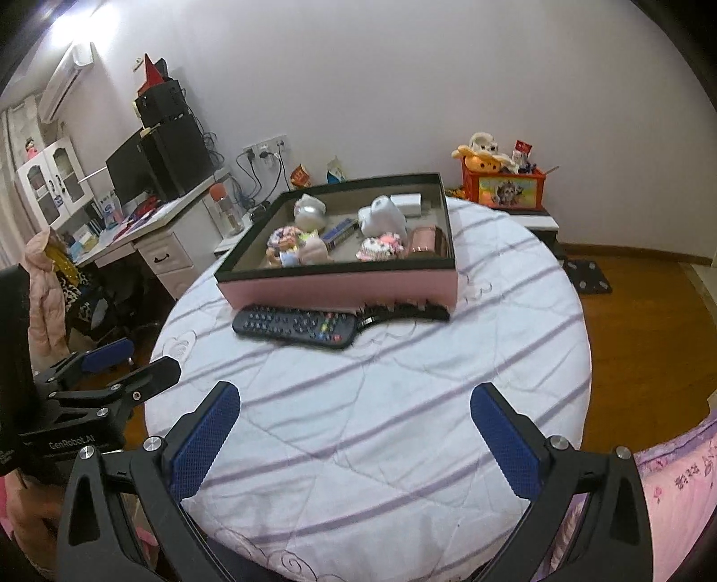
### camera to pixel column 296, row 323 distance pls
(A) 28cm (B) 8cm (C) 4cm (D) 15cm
(A) 28cm

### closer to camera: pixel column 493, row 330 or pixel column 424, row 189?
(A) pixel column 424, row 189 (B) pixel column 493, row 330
(B) pixel column 493, row 330

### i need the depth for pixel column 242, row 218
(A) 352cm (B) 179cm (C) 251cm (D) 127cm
(D) 127cm

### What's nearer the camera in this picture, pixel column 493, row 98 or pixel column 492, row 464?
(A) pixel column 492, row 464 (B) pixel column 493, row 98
(A) pixel column 492, row 464

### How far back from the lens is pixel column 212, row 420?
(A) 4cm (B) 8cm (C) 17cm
(B) 8cm

